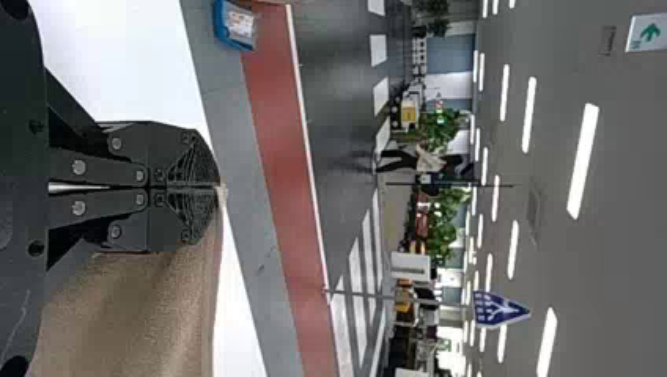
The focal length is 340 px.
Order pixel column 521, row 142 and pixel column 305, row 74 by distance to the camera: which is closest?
pixel column 305, row 74
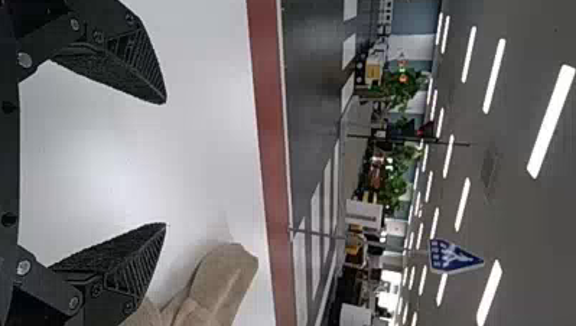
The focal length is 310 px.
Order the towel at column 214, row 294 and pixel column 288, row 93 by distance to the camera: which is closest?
towel at column 214, row 294
